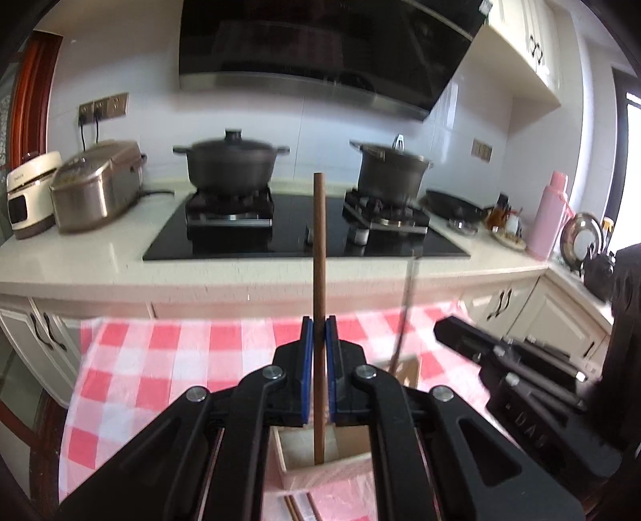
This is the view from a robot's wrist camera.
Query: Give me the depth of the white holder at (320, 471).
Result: 0.122 meters
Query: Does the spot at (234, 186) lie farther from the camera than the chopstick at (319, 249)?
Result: yes
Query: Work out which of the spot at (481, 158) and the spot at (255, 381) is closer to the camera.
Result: the spot at (255, 381)
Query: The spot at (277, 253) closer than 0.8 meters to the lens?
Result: yes
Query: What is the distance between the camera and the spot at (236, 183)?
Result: 0.522 meters
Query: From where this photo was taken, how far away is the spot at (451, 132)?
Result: 0.955 meters
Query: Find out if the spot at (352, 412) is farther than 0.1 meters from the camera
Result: no
